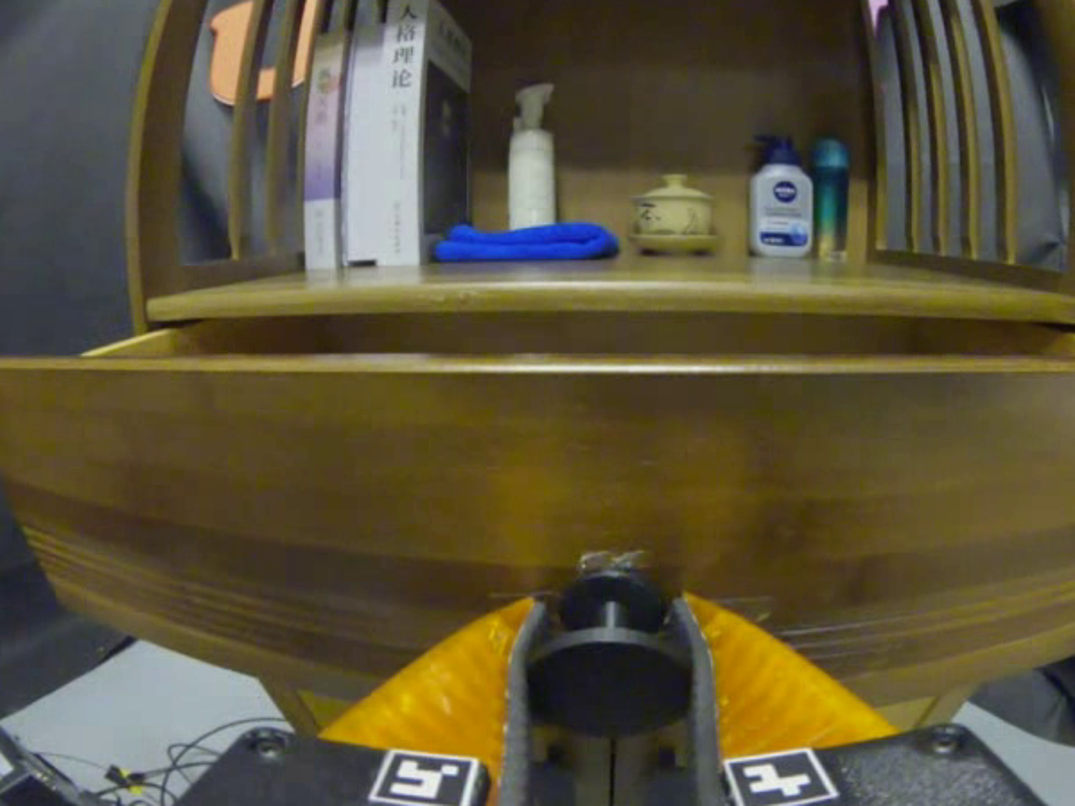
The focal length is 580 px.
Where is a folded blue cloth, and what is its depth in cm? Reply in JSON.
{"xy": [528, 243], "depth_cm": 43.9}
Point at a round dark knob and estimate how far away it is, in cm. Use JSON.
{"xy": [611, 670], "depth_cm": 10.0}
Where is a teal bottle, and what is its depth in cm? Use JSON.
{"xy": [830, 200], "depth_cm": 53.9}
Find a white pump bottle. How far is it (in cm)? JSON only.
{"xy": [532, 160], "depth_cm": 51.0}
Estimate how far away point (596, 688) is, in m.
0.10
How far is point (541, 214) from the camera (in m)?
0.52
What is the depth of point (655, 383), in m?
0.13
